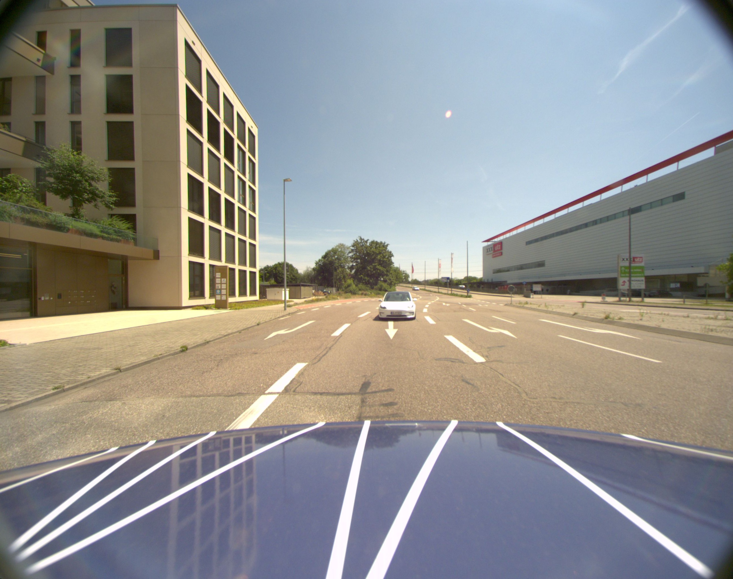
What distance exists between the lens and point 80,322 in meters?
13.3

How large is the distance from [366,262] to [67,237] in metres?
55.6

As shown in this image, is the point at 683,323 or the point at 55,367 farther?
the point at 683,323

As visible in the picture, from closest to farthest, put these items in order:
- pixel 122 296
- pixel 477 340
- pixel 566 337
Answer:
pixel 477 340 < pixel 566 337 < pixel 122 296

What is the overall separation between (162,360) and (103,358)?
4.95ft

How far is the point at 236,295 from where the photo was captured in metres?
28.0

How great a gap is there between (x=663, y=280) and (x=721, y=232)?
1368cm

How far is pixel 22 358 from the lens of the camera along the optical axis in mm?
6611

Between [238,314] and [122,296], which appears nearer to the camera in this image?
[238,314]

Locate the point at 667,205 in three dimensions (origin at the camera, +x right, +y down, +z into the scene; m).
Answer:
(66.99, -19.45, 57.58)

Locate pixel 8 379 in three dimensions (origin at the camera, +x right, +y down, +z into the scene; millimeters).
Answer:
(-7253, 1760, 5193)

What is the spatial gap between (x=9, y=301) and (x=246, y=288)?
17.7 meters

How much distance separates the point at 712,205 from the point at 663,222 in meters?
8.48

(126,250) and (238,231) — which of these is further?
(238,231)

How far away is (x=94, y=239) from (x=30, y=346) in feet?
38.5

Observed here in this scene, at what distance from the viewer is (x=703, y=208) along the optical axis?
51191 mm

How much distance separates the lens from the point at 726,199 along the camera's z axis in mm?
47927

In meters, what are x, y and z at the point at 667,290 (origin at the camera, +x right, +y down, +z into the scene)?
(62.42, -0.48, 53.61)

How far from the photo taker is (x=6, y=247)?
1308 centimetres

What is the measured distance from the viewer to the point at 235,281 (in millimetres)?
27860

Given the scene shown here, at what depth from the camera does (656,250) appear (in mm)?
59774

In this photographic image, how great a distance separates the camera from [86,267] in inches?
660

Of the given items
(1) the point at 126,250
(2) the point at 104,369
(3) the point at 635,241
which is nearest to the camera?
(2) the point at 104,369
